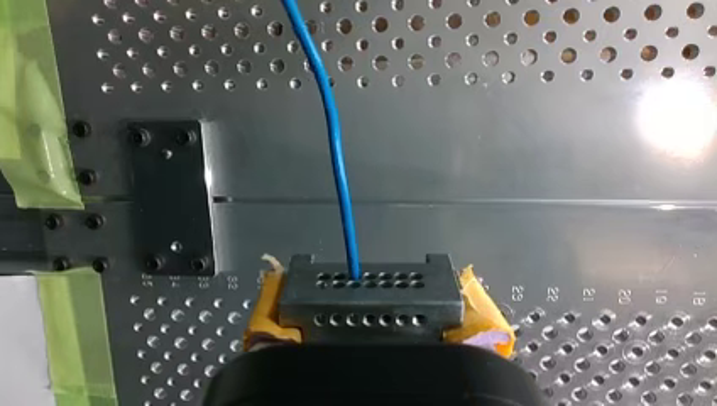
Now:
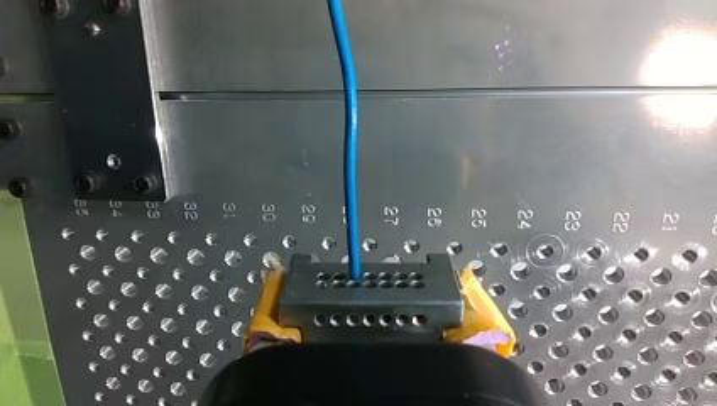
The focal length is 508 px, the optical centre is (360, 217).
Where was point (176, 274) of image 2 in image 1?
[219, 331]
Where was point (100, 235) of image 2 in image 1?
[160, 301]
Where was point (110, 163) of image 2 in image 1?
[173, 248]
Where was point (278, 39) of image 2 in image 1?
[303, 163]
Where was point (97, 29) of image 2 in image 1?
[170, 154]
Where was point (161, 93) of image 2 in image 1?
[215, 198]
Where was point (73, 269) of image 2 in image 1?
[137, 327]
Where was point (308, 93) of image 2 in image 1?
[324, 201]
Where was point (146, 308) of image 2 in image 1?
[193, 358]
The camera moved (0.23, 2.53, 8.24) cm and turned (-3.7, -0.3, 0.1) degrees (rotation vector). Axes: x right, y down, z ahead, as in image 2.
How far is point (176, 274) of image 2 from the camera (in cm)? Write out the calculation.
In image 1: (219, 331)
Lens distortion: small
Corrected for the turn = (219, 331) rotated by (3.7, 0.3, -0.1) degrees = (224, 297)
Shift in x = 224 - 176 = 48 px
Pixels from centre = 224 - 360 = -136 px
Depth = (focal length * move right - pixels from centre * move ahead) / shift = (508 * 0.23 - (-136) * 8.24) / 48 = (116.84 - (-1120.64)) / 48 = 1237.48 / 48 = 25.8 cm
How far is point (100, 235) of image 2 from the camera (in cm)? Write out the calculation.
In image 1: (160, 301)
Lens distortion: small
Corrected for the turn = (160, 301) rotated by (3.7, 0.3, -0.1) degrees = (165, 268)
Shift in x = 165 - 100 = 65 px
Pixels from centre = 165 - 360 = -195 px
Depth = (focal length * move right - pixels from centre * move ahead) / shift = (508 * 0.23 - (-195) * 8.24) / 65 = (116.84 - (-1606.8)) / 65 = 1723.64 / 65 = 26.5 cm
